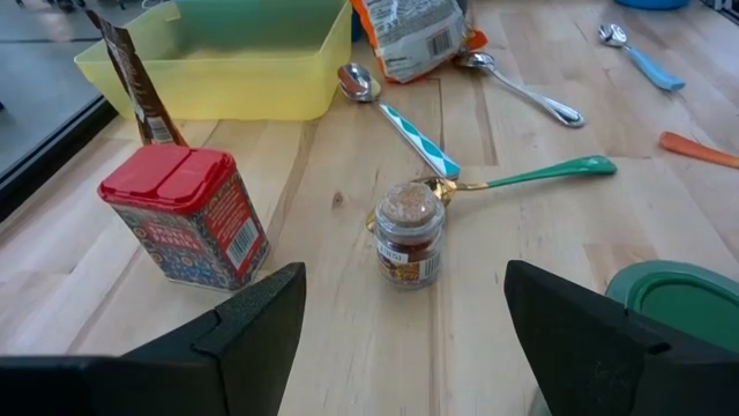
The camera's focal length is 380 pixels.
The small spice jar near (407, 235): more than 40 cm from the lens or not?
no
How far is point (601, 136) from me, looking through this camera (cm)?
In this image, the depth of point (601, 136) is roughly 32.3 cm.
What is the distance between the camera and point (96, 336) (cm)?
The estimated depth of point (96, 336) from the camera is 22.7 cm.
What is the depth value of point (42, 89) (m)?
In this image, the depth of point (42, 89) is roughly 2.515 m.
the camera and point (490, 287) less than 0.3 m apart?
yes
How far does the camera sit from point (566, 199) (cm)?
The z-distance from the camera to point (566, 199) is 27.5 cm.
